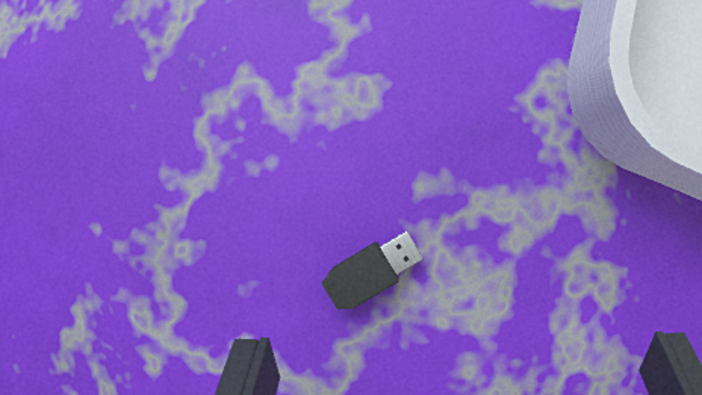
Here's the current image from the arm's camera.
**Question:** Advance the TCP 10 cm along its approach direction: would it remain short of the USB stick? (yes/no)
**Answer:** no

**Question:** How far are the gripper fingertips from pixel (534, 93)? Tell me briefly.
**Answer:** Distance from the claw tips to pixel (534, 93) is estimated at 11.8 cm.

**Question:** Camera distance of pixel (251, 205)? Tell me briefly.
**Answer:** From the lens, pixel (251, 205) is about 18.2 cm away.

**Question:** Fingertips to pixel (693, 121), what's the distance? Tell me briefly.
**Answer:** Pixel (693, 121) lies roughly 15.5 cm from the fingertips.

